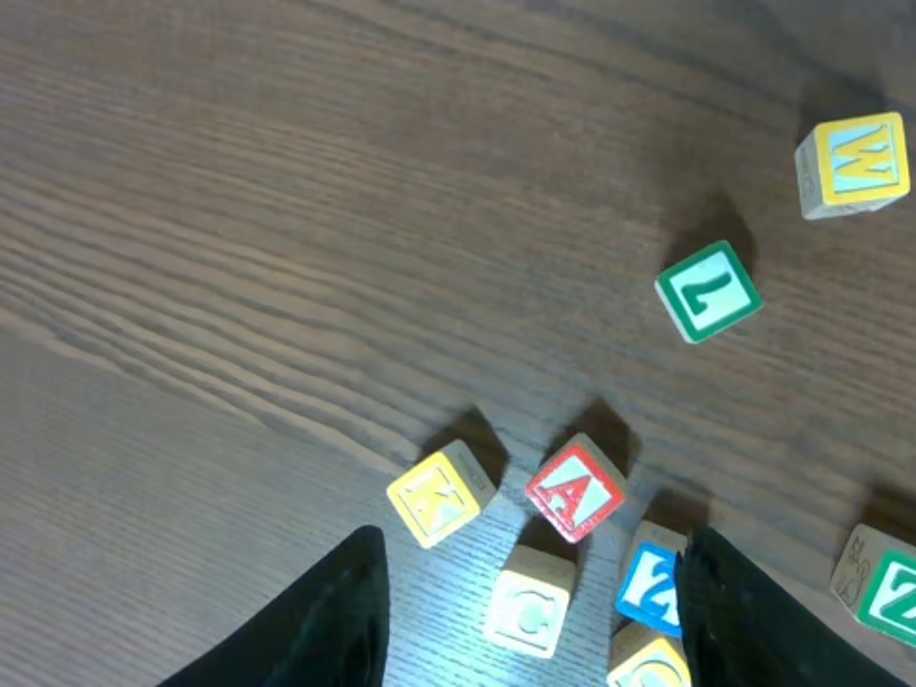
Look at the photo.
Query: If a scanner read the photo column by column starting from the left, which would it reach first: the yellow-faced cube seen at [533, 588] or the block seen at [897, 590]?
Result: the yellow-faced cube
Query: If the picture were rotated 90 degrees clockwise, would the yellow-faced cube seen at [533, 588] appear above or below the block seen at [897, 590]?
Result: above
